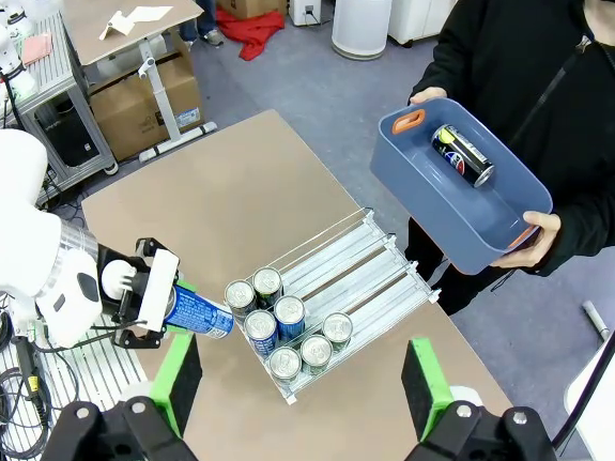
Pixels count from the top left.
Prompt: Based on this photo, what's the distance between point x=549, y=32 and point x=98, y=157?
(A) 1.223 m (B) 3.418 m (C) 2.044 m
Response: C

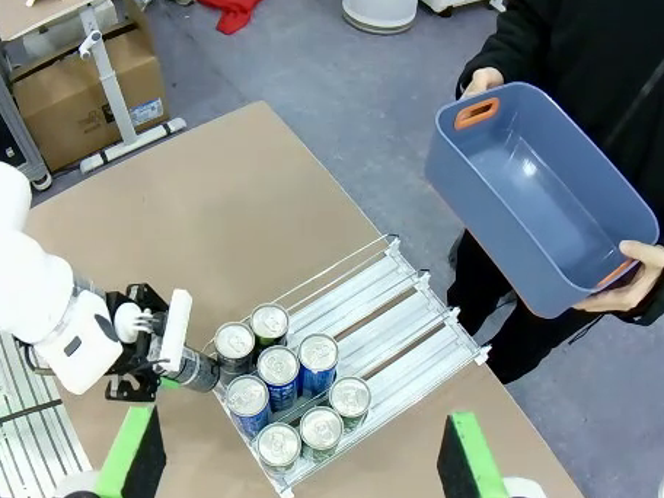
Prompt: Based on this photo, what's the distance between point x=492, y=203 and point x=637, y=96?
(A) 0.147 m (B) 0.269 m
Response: B

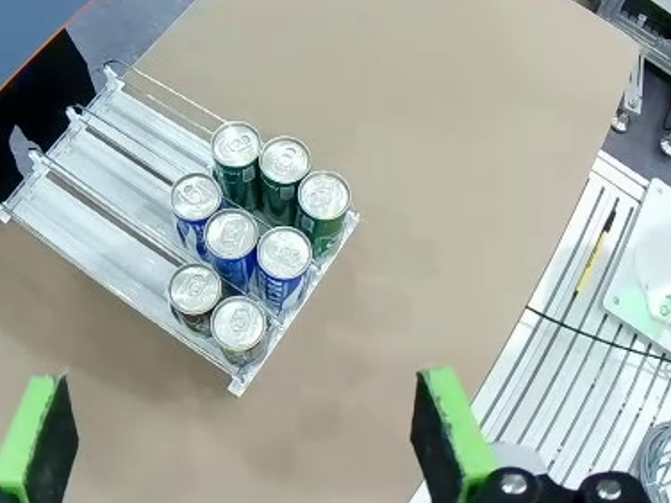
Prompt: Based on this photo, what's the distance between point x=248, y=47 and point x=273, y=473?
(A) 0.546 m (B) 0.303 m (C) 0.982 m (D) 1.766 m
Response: A

